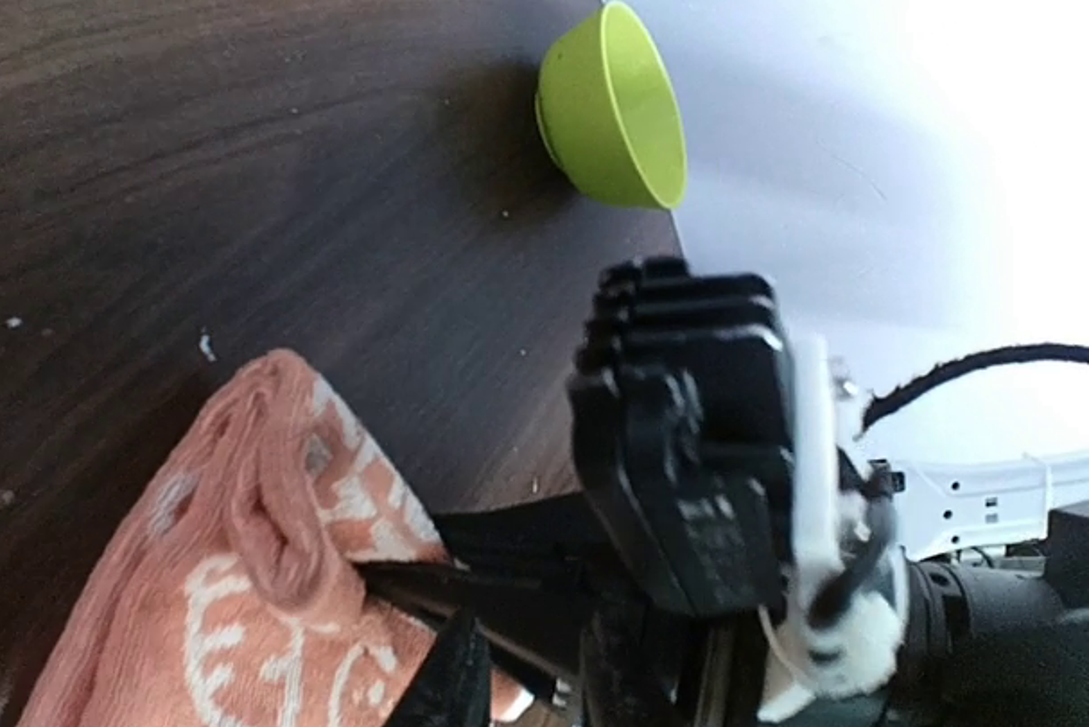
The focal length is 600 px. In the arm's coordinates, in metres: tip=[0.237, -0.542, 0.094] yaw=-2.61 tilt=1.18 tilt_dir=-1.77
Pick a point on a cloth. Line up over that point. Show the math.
Cloth: pixel (225, 616)
Spot straight below the gripper: (258, 579)
Gap right in the image: about -0.018 m
Gap up in the image: about -0.007 m
Image right, in the arm's axes = (cos(yaw), sin(yaw)) = (cos(-2.61), sin(-2.61)) = (-0.862, -0.507)
Image up, in the arm's axes = (-sin(yaw), cos(yaw)) = (0.507, -0.862)
Move = gap right * image right + gap up * image up = -0.018 * (-0.862, -0.507) + (-0.007) * (0.507, -0.862) = (0.012, 0.015) m
New position = tip + move = (0.237, -0.542) + (0.012, 0.015) = (0.249, -0.527) m
Length of the move = sqrt(0.012^2 + 0.015^2) = 0.019 m
Lined up to begin with (within 0.02 m)? 0.019 < 0.02, so yes
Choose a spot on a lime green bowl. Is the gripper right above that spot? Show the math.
Lime green bowl: pixel (605, 103)
Spot straight below the gripper: (258, 579)
Gap right in the image: about 0.100 m
Gap up in the image: about 0.190 m
Image right, in the arm's axes = (cos(yaw), sin(yaw)) = (cos(-2.61), sin(-2.61)) = (-0.862, -0.507)
Image up, in the arm's axes = (-sin(yaw), cos(yaw)) = (0.507, -0.862)
Move = gap right * image right + gap up * image up = 0.100 * (-0.862, -0.507) + 0.190 * (0.507, -0.862) = (0.010, -0.214) m
New position = tip + move = (0.237, -0.542) + (0.010, -0.214) = (0.247, -0.756) m
Length of the move = sqrt(0.010^2 + (-0.214)^2) = 0.214 m
Lined up (within 0.02 m)? 0.214 >= 0.02, so no
